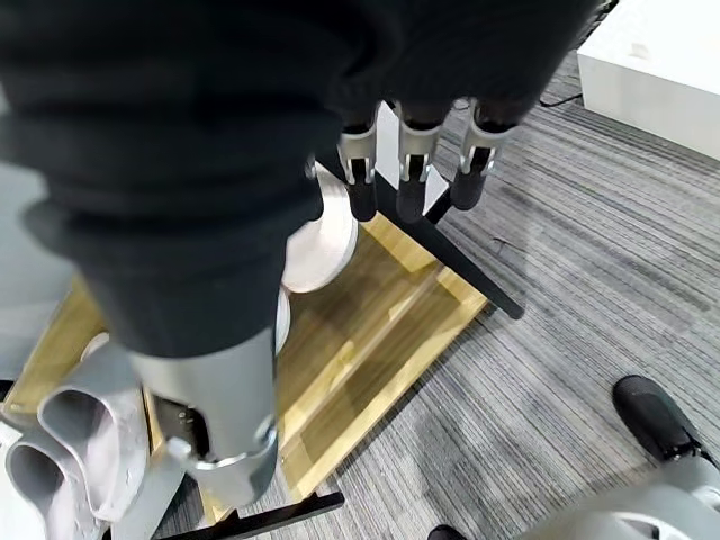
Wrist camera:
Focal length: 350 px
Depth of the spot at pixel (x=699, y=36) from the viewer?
Roughly 46.7 centimetres.
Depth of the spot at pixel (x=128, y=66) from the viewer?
Roughly 3.6 centimetres.
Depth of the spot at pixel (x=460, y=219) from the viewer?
Roughly 75.9 centimetres.
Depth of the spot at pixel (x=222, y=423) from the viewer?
Roughly 6.5 centimetres.
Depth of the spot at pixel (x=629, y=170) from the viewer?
Roughly 60.1 centimetres.
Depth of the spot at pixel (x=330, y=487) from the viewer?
Roughly 75.8 centimetres.
